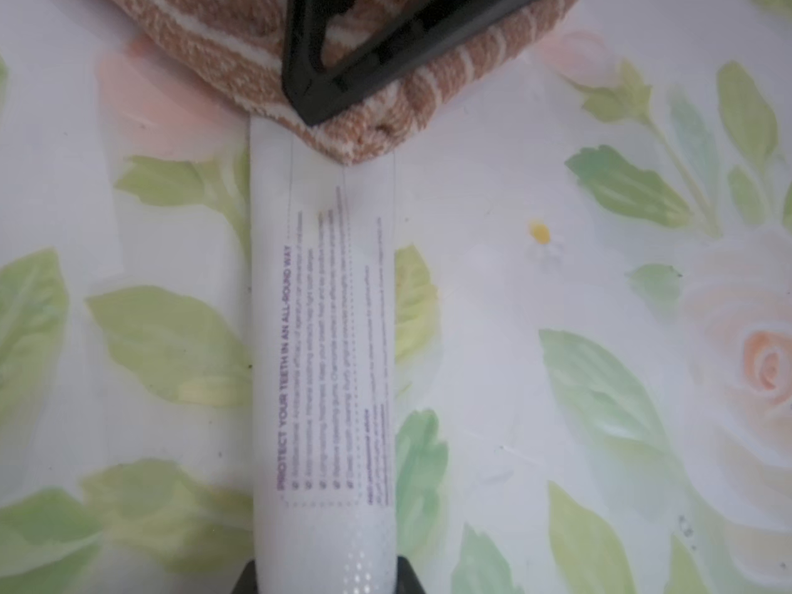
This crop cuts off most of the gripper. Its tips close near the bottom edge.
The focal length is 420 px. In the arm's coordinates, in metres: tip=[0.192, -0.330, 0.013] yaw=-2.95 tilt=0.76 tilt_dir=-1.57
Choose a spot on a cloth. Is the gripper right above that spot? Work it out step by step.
Cloth: at (360, 102)
Spot straight below the gripper: (335, 588)
Offset right in the image ≈ 0.006 m
Offset up in the image ≈ 0.118 m
Image right, in the arm's axes = (cos(yaw), sin(yaw)) = (cos(-2.95), sin(-2.95)) = (-0.982, -0.190)
Image up, in the arm's axes = (-sin(yaw), cos(yaw)) = (0.190, -0.982)
Move = offset right * image right + offset up * image up = 0.006 * (-0.982, -0.190) + 0.118 * (0.190, -0.982) = (0.017, -0.117) m
New position = tip + move = (0.192, -0.330) + (0.017, -0.117) = (0.209, -0.447) m
Length of the move = sqrt(0.017^2 + (-0.117)^2) = 0.118 m
Lined up (within 0.02 m)? 0.118 >= 0.02, so no
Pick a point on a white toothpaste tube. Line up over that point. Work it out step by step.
White toothpaste tube: at (320, 373)
Spot straight below the gripper: (335, 588)
Offset right in the image ≈ -0.005 m
Offset up in the image ≈ 0.045 m
Image right, in the arm's axes = (cos(yaw), sin(yaw)) = (cos(-2.95), sin(-2.95)) = (-0.982, -0.190)
Image up, in the arm's axes = (-sin(yaw), cos(yaw)) = (0.190, -0.982)
Move = offset right * image right + offset up * image up = -0.005 * (-0.982, -0.190) + 0.045 * (0.190, -0.982) = (0.013, -0.043) m
New position = tip + move = (0.192, -0.330) + (0.013, -0.043) = (0.205, -0.373) m
Length of the move = sqrt(0.013^2 + (-0.043)^2) = 0.045 m
Lined up to begin with (within 0.02 m)? 0.045 >= 0.02, so no
